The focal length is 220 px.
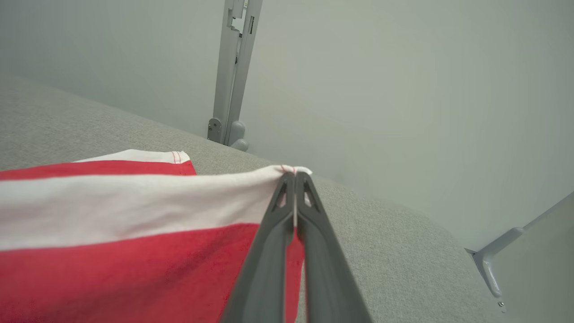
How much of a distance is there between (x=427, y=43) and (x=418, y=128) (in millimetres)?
199

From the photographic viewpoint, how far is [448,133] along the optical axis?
21.76 inches

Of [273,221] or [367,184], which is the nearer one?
[273,221]

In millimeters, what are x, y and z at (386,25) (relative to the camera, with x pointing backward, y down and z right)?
(-449, -280, 206)

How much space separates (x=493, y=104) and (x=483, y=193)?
0.28 meters

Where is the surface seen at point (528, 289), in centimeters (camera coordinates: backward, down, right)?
(-69.1, 42.9, 80.8)

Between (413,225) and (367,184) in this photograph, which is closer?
(413,225)

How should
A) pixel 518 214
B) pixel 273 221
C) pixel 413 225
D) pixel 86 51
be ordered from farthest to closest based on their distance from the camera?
pixel 518 214 → pixel 86 51 → pixel 413 225 → pixel 273 221

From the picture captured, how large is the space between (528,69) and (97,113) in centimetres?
80.1

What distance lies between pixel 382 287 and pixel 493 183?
2.053 ft

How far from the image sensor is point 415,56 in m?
0.47

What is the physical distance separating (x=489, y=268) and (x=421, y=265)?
0.77m

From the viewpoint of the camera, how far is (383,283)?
224 mm

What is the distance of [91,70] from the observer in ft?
1.91

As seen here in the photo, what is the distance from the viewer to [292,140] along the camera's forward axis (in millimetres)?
635

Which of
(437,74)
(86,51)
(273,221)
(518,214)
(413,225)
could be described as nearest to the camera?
(273,221)

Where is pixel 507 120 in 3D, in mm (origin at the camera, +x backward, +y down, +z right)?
(-510, -99, 527)

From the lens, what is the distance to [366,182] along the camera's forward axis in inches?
26.53

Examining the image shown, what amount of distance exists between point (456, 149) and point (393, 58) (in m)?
0.30

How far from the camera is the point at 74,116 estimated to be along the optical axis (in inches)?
10.76

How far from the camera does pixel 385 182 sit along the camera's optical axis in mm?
663

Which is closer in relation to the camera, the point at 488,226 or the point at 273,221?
the point at 273,221

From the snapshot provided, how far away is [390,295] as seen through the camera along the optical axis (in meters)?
0.22
